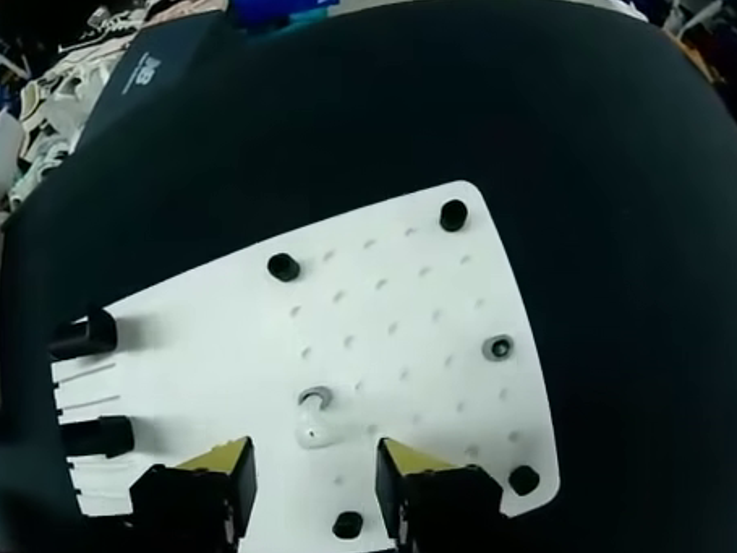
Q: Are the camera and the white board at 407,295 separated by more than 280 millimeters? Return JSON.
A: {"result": false}
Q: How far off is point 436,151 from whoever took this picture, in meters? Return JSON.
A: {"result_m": 0.174}
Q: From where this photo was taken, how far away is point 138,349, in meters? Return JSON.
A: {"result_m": 0.157}
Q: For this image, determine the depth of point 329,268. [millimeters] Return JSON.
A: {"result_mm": 156}
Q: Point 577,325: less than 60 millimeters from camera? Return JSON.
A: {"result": false}
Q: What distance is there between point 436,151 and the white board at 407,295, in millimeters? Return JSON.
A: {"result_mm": 82}
